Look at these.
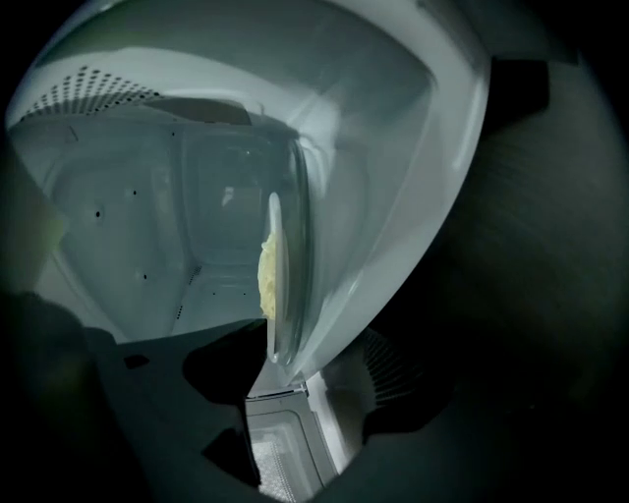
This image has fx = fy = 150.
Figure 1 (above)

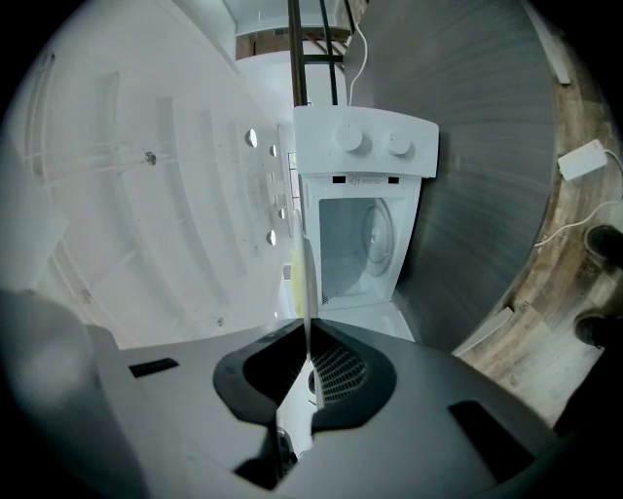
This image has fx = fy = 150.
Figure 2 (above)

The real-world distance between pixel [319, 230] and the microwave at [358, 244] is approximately 298 millimetres.
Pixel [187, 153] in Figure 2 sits 2536 millimetres from the camera.
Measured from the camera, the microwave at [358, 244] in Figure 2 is 534 millimetres away.
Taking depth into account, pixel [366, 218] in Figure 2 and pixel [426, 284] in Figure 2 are 268 millimetres apart.
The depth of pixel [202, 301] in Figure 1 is 240 millimetres.
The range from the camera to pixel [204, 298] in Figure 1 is 246 millimetres.
